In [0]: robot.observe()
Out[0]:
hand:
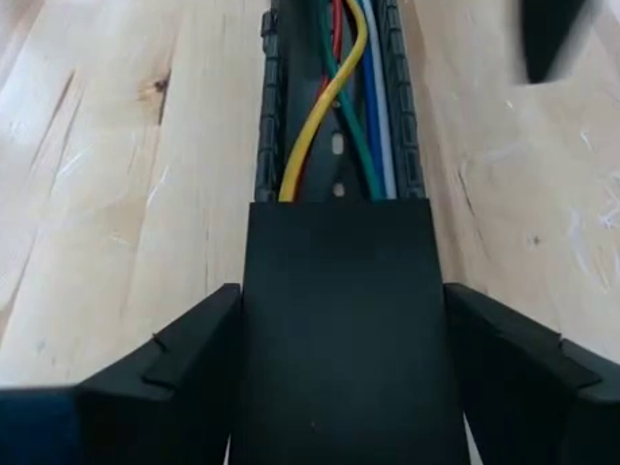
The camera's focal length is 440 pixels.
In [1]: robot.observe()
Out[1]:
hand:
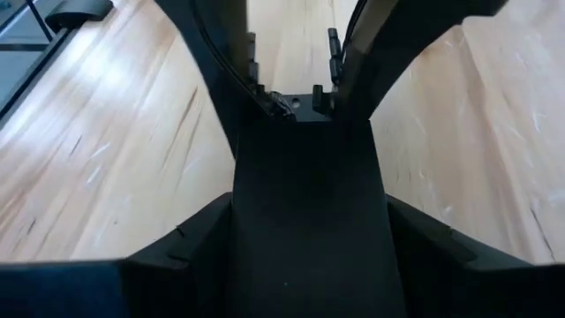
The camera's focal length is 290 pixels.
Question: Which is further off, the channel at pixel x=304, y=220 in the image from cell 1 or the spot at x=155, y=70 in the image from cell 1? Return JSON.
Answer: {"estimate": "spot at x=155, y=70 in the image from cell 1"}

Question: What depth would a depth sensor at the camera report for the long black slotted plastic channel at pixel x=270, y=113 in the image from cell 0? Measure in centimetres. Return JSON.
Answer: {"estimate_cm": 14.0}

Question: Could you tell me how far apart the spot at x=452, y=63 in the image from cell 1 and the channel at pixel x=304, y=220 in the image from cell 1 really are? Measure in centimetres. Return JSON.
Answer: {"estimate_cm": 17.8}

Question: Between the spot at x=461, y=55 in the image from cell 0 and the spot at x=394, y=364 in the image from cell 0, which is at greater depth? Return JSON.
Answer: {"estimate": "spot at x=461, y=55 in the image from cell 0"}

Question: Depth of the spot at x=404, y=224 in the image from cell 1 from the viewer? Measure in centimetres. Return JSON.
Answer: {"estimate_cm": 7.9}

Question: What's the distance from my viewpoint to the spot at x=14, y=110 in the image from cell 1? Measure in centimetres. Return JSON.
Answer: {"estimate_cm": 20.5}

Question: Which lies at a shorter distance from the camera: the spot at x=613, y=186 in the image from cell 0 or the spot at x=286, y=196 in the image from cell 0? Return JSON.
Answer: {"estimate": "spot at x=286, y=196 in the image from cell 0"}

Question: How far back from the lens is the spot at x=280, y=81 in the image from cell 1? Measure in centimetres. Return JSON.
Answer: {"estimate_cm": 19.9}

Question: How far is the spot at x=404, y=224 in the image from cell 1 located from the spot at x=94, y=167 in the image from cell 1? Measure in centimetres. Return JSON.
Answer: {"estimate_cm": 17.4}

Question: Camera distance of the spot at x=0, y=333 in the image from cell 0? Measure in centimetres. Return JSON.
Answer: {"estimate_cm": 15.3}

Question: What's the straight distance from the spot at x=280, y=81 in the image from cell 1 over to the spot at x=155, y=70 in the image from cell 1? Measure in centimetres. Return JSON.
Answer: {"estimate_cm": 9.9}

